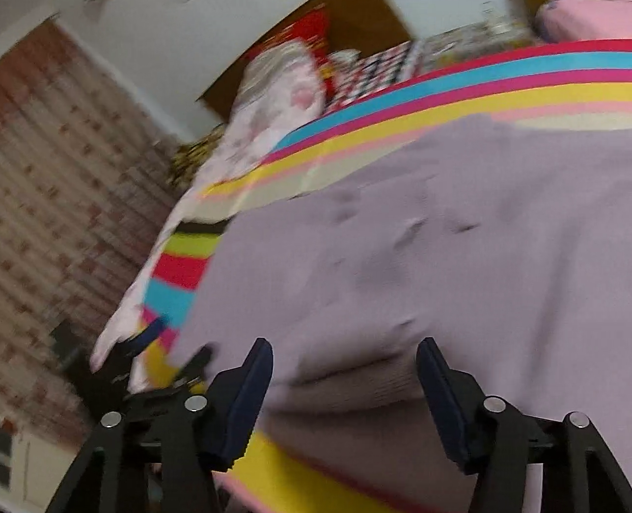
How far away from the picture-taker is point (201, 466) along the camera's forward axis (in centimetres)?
5.4

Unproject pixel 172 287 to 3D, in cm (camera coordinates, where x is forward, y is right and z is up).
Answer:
(51.3, -26.4, -5.4)

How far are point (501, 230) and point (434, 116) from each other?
204 millimetres

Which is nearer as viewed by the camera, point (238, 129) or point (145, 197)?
point (238, 129)

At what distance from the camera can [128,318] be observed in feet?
2.79

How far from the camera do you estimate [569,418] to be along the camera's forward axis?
5.4cm

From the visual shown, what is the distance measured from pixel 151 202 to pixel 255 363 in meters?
2.37

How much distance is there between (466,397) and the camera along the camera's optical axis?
0.247ft

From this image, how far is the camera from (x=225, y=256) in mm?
334

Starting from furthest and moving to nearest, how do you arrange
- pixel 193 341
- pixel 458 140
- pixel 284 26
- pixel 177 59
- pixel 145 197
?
pixel 145 197 > pixel 177 59 > pixel 284 26 > pixel 193 341 > pixel 458 140

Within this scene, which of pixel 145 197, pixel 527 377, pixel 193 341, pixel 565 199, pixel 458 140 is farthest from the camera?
pixel 145 197

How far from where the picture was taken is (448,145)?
0.23 meters

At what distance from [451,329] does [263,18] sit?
6.075 ft

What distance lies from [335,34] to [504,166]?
1.53 metres

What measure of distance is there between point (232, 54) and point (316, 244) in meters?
1.92

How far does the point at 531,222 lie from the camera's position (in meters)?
0.15

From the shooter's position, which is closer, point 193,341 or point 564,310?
point 564,310

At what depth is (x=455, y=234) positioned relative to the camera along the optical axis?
0.18m

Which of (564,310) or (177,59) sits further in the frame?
(177,59)

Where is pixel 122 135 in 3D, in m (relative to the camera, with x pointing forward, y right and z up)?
(1.891, -1.530, 0.955)

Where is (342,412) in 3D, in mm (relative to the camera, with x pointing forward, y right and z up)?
(157, 14, -89)

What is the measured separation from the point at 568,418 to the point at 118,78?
294.4cm

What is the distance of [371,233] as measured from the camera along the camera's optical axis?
0.23 metres
